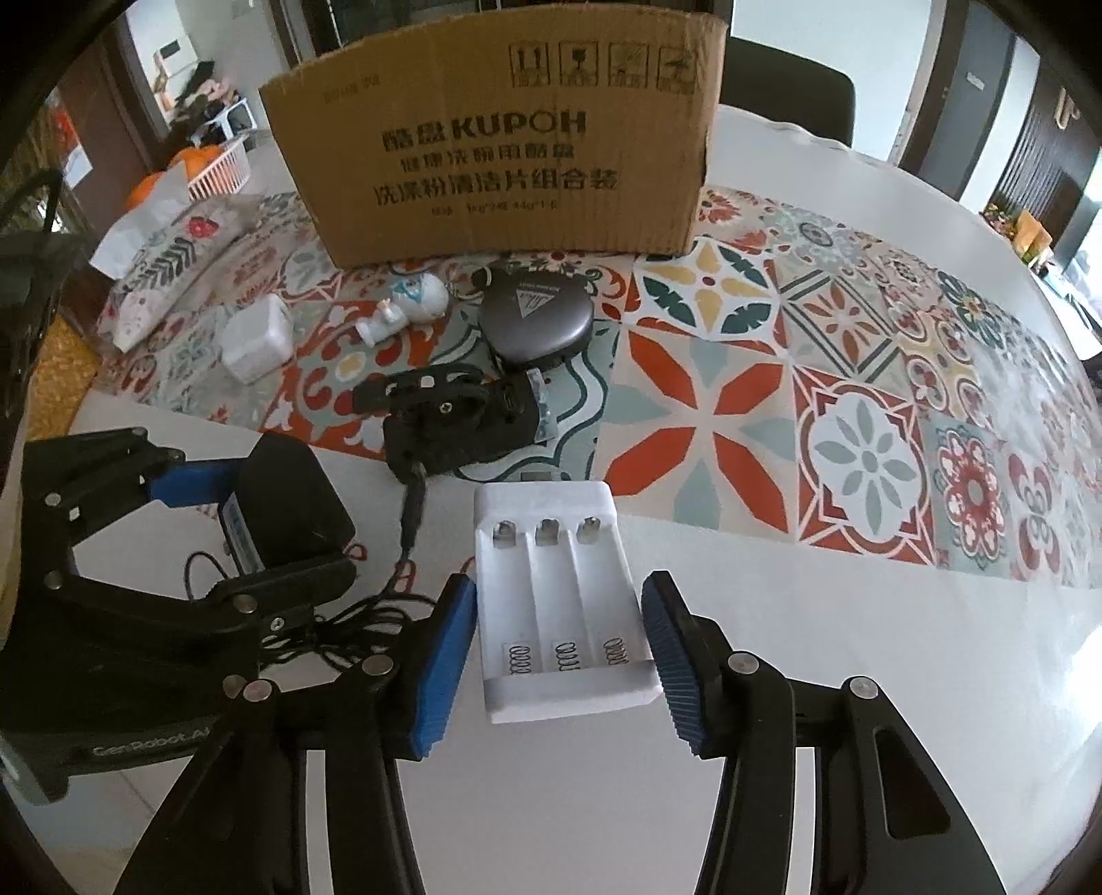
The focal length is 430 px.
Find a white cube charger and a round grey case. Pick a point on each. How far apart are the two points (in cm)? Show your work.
White cube charger: pixel (259, 338), depth ≈ 19.1 cm
Round grey case: pixel (537, 320), depth ≈ 17.8 cm
Difference in the image plane ≈ 16.2 cm
Depth difference = 19.1 - 17.8 = 1.3 cm
Distance = √(difference in the image plane² + depth difference²) = √(16.2² + 1.3²) = 16.3 cm
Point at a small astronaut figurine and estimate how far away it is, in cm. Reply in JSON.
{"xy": [407, 306], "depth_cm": 19.6}
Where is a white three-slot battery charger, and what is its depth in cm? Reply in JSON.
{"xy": [558, 592], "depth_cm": 12.1}
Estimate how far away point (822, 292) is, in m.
0.218
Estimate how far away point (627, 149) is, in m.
0.160
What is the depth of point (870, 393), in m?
0.186
